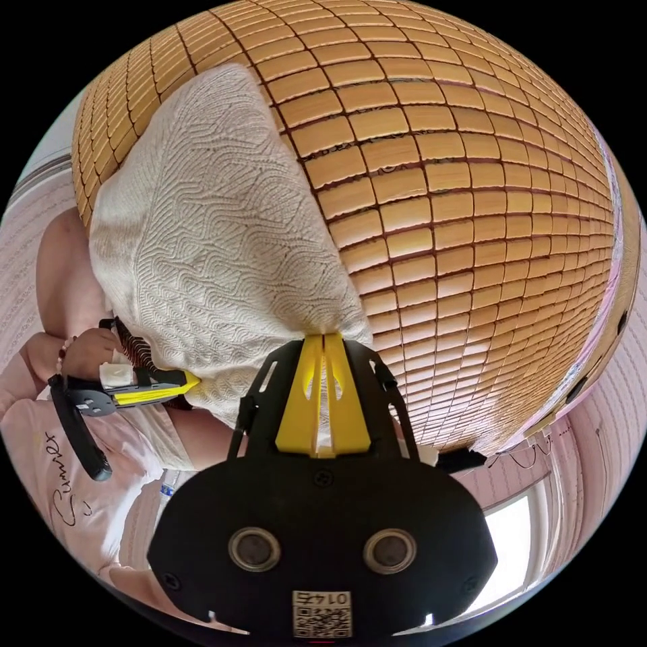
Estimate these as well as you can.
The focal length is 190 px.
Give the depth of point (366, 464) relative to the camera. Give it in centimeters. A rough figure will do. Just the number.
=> 5
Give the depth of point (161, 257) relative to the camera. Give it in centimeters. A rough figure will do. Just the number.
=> 11
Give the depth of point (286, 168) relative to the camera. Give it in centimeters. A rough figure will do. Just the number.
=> 8
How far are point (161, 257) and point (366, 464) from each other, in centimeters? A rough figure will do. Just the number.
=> 18
